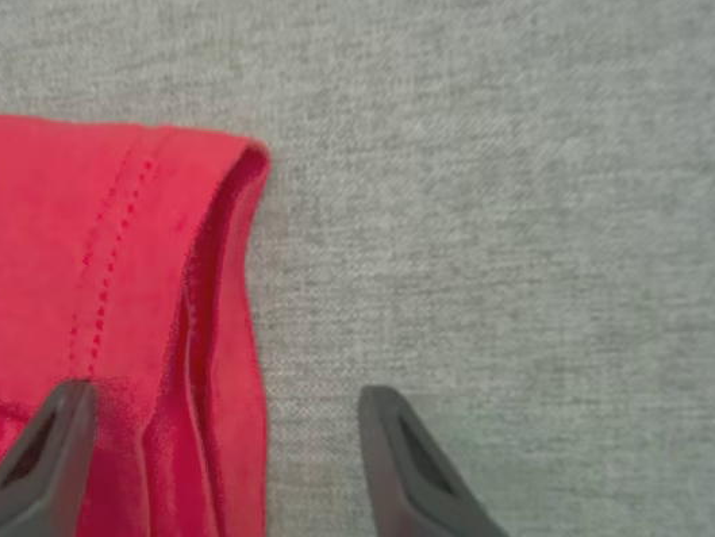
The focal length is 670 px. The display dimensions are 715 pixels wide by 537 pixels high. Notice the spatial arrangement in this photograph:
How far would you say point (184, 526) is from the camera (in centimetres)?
10.7

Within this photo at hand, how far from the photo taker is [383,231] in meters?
0.118

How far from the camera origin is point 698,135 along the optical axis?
0.382ft

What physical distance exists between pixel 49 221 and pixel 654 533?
4.29 inches

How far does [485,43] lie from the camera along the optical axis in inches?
4.73

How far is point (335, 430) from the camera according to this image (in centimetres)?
11.6

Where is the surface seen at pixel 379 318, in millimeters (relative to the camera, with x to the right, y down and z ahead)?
(3, 9, 117)

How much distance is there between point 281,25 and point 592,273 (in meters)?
0.067

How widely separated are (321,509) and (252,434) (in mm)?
18

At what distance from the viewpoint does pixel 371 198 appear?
118 millimetres

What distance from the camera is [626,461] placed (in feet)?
0.369

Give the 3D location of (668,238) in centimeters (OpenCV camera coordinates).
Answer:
(4.6, -0.4, 11.5)

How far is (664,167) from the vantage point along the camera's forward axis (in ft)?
0.381

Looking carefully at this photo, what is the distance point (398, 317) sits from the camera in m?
0.116

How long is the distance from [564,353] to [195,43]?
8.3cm

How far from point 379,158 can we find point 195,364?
0.154ft

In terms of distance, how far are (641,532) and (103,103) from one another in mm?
118

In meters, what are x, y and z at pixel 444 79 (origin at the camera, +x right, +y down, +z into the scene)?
(0.013, -0.031, 0.120)
